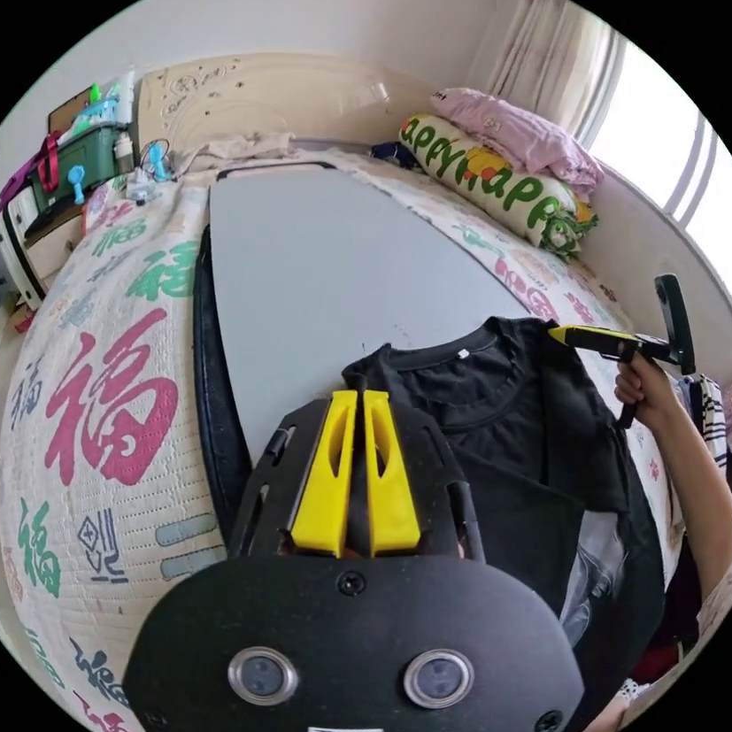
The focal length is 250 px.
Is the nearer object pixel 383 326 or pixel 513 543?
pixel 513 543

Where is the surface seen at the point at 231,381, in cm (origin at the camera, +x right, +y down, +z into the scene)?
(-14.0, 1.5, 23.6)

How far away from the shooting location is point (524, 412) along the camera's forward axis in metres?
0.283

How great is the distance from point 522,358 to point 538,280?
0.497 metres

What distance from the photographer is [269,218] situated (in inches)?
18.59

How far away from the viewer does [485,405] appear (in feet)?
0.903

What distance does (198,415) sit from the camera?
21.2cm

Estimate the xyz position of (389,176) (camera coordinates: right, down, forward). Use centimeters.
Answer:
(11.2, -88.2, 97.3)

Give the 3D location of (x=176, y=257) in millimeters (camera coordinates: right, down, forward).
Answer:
(-358, -217, 369)

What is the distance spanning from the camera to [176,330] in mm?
279

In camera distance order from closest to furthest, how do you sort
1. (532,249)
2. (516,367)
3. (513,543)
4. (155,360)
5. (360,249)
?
(513,543)
(155,360)
(516,367)
(360,249)
(532,249)

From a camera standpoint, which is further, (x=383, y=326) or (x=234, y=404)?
(x=383, y=326)

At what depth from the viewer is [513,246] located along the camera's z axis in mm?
796

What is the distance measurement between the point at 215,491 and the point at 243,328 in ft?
0.613

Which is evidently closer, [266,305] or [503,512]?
[503,512]

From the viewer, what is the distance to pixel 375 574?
4.4 centimetres

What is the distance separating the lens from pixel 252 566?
0.043 m

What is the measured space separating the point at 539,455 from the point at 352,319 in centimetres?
29.4

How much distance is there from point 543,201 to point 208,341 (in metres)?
1.228

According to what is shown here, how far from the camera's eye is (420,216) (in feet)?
2.061

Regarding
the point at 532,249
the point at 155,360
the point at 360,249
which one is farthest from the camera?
the point at 532,249

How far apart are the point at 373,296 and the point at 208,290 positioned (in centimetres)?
24.7

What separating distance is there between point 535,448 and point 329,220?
56.4cm
